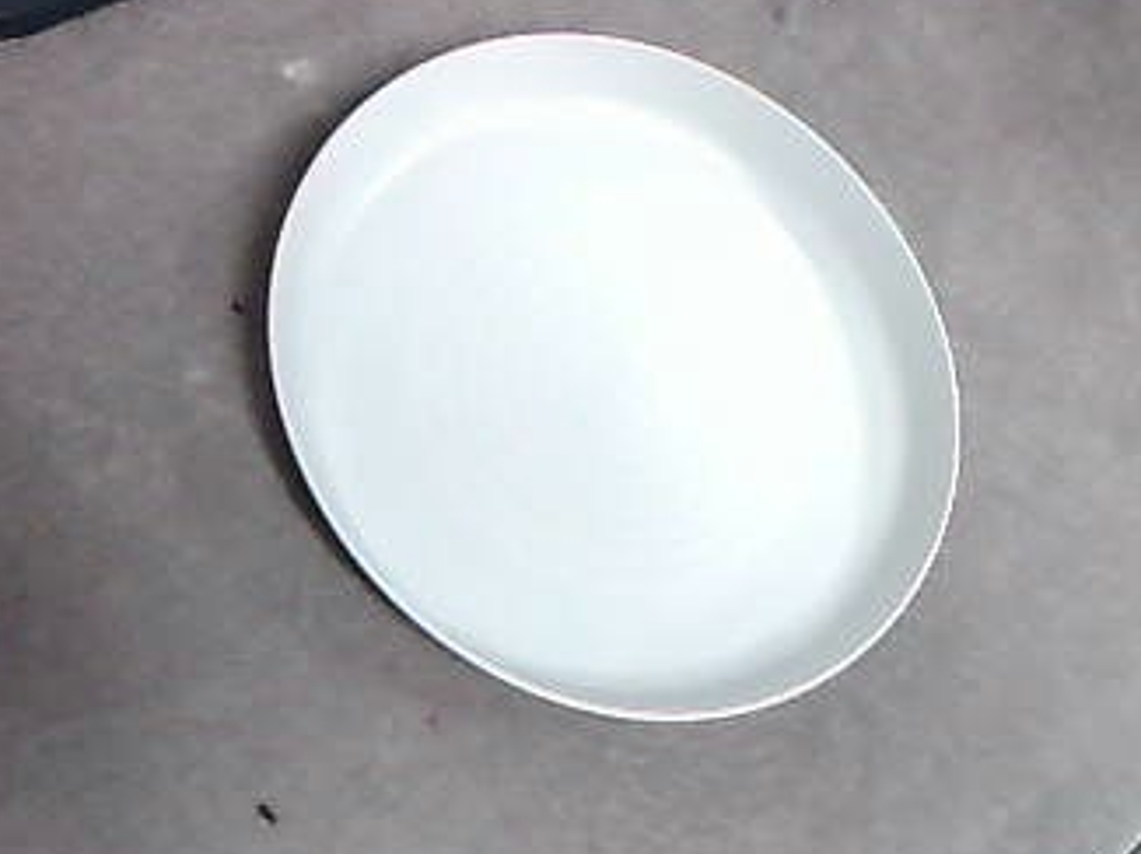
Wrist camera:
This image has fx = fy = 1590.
The scene depth at the plate is 42.1 centimetres.
From the image, the width of the plate is estimated at 19.0 centimetres.
